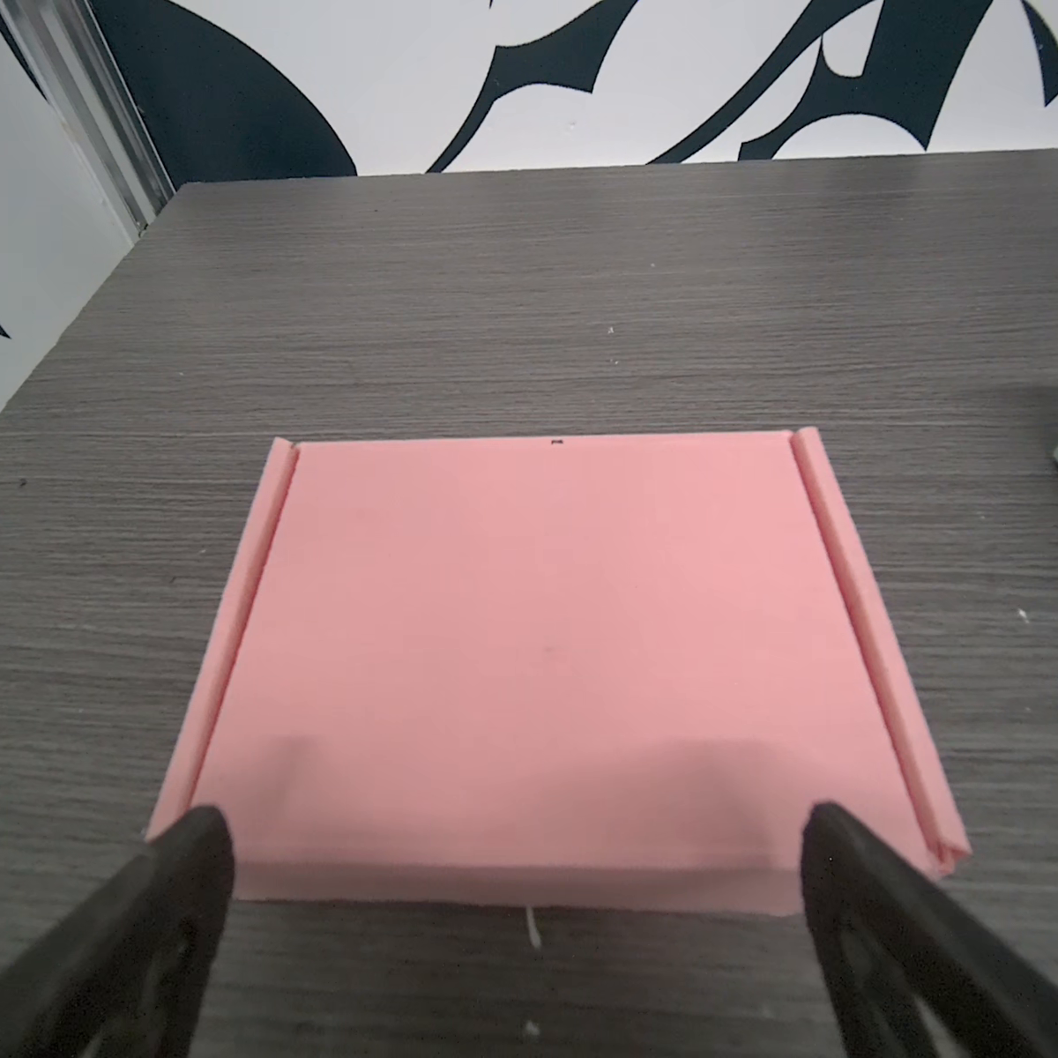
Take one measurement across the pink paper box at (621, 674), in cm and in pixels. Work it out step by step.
Real size ≈ 15.4 cm
Edges: (196, 683), (906, 669)
Size in pixels = sqrt((906 - 196)^2 + (683 - 669)^2) = 710 px
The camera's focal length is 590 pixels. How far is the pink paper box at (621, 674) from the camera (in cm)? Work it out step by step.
Depth = focal length * real size / size in pixels = 590 * 15.4 / 710 = 12.8 cm
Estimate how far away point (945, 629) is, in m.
0.173
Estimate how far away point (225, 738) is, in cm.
12.6
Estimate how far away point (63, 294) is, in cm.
38.1
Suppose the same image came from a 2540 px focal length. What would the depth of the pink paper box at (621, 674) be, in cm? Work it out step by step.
Depth = focal length * real size / size in pixels = 2540 * 15.4 / 710 = 55.1 cm
